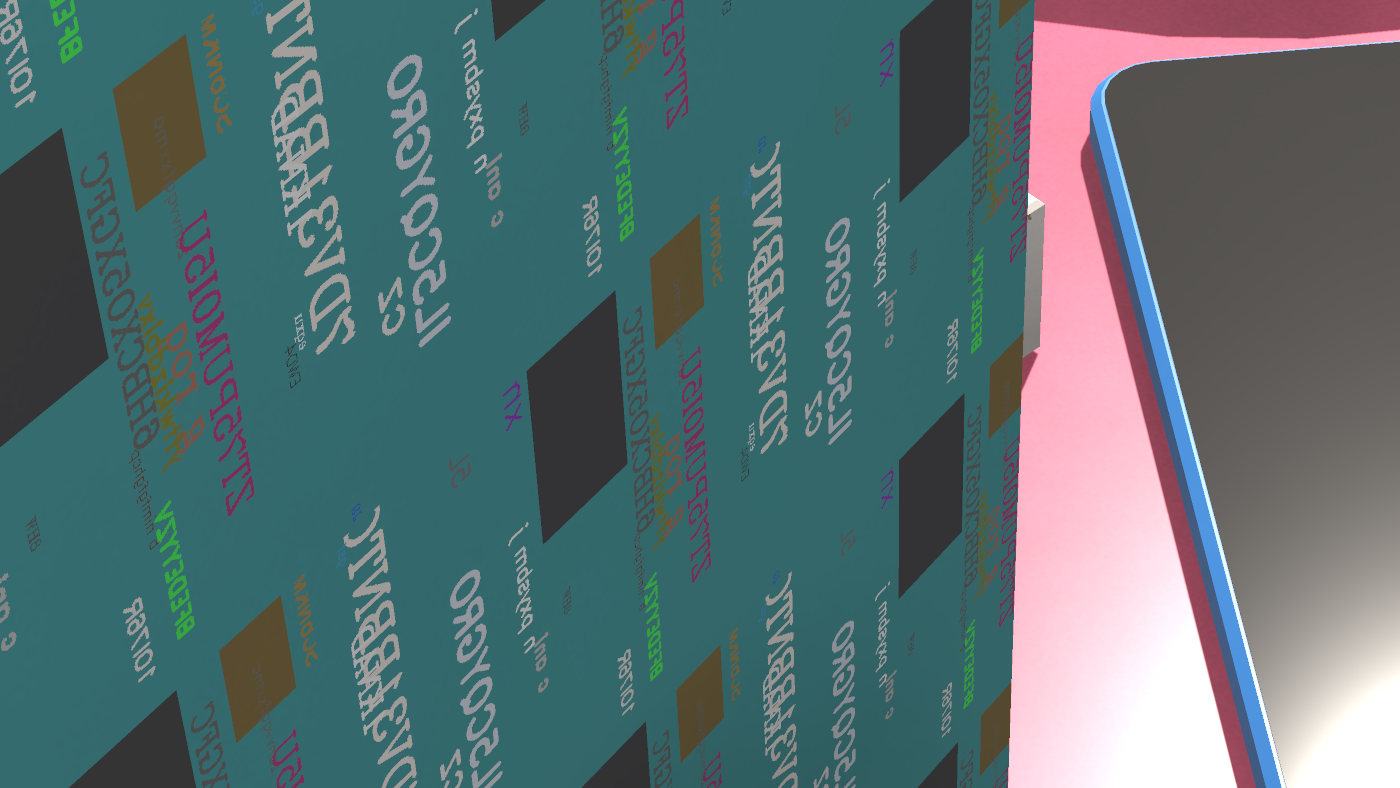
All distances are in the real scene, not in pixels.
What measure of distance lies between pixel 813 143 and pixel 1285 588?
0.165 meters

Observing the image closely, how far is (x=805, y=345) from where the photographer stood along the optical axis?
12.66 inches

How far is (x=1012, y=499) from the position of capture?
1.233 feet

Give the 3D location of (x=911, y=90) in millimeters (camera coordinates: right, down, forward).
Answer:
(19, -27, 319)

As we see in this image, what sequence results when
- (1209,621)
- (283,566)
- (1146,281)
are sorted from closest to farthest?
(283,566)
(1209,621)
(1146,281)

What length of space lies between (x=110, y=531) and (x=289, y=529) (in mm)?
21

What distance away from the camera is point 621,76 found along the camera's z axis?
27.7cm

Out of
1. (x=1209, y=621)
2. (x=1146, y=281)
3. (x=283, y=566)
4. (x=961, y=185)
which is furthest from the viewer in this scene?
(x=1146, y=281)

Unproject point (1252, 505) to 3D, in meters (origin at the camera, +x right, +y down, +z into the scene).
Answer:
(0.071, 0.014, 0.463)

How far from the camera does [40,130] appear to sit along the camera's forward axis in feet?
0.729

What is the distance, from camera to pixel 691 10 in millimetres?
282

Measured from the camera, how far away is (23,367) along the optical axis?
0.755 feet

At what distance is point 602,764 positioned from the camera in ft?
1.054

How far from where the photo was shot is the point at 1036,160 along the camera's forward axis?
52.8 centimetres

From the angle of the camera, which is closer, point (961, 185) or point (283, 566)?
point (283, 566)

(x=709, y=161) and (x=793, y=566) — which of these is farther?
(x=793, y=566)

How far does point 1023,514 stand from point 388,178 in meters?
0.231

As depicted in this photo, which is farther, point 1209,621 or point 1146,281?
point 1146,281

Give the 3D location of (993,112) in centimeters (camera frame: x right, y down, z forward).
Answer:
(2.7, -2.6, 33.5)

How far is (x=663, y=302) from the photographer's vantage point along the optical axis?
0.297m

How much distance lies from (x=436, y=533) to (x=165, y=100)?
6.0 centimetres

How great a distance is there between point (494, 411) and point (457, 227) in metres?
0.020

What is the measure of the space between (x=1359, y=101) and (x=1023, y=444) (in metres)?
0.081
